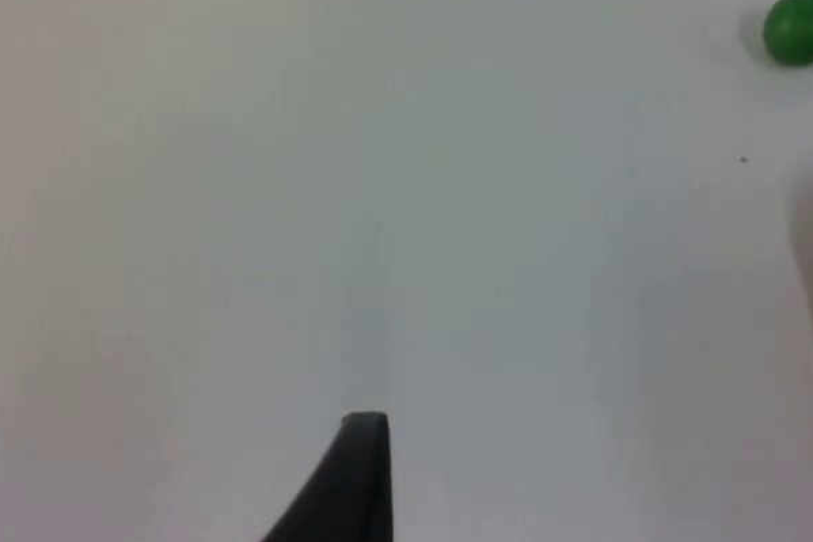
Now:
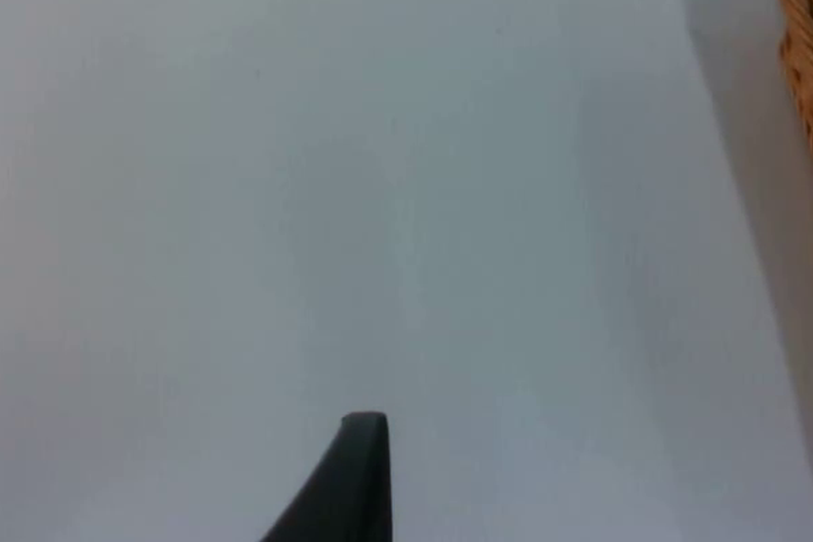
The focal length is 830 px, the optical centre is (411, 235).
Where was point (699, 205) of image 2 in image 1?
[798, 424]
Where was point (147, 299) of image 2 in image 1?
[238, 436]
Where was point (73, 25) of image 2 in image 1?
[213, 166]
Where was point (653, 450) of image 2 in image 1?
out of view
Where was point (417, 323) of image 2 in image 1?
[501, 503]
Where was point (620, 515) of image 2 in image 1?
out of view
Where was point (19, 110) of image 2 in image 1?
[150, 237]
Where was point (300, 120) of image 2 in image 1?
[408, 280]
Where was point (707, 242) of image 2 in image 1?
[805, 463]
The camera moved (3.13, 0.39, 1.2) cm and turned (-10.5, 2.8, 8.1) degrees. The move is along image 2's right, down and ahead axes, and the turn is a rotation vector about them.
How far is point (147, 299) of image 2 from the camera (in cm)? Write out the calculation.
Same point in image 1: (238, 436)
Lens distortion: small
With the camera's turn undone = (238, 436) rotated by (10.5, -2.8, -8.1) degrees = (220, 306)
Disparity in x = 220 - 147 = 73 px
Pixels from centre = 220 - 411 = -191 px
Depth = (focal length × move right - pixels from centre × move ahead) / disparity = (830 × 3.13 - (-191) × 1.2) / 73 = (2597.9 - (-229.2)) / 73 = 2827.1 / 73 = 38.7 cm
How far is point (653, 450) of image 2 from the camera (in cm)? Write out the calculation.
Same point in image 1: out of view, so can't triangulate
Estimated depth ≈ 37.7 cm
